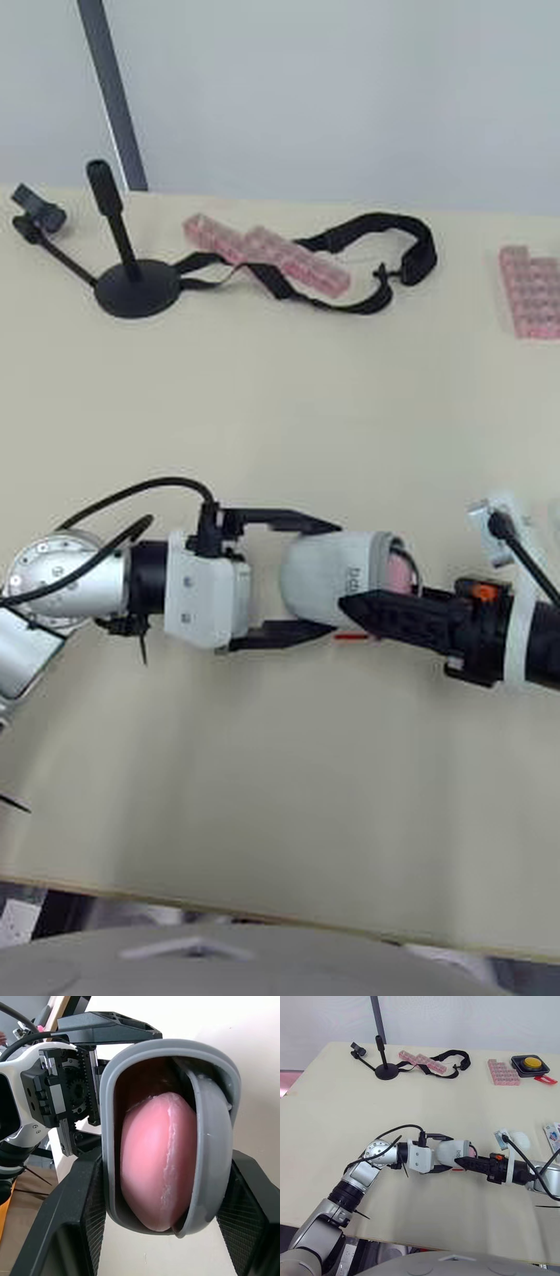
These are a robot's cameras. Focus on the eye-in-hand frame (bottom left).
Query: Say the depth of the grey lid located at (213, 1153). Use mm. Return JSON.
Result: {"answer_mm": 59}
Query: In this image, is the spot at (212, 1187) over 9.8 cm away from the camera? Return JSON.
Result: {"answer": false}
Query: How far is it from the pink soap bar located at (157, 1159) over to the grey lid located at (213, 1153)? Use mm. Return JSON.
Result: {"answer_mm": 14}
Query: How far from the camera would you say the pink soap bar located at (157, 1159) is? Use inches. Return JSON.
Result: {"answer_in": 2.4}
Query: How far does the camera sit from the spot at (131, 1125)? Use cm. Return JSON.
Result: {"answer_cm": 6.9}
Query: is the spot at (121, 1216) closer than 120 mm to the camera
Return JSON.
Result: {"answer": true}
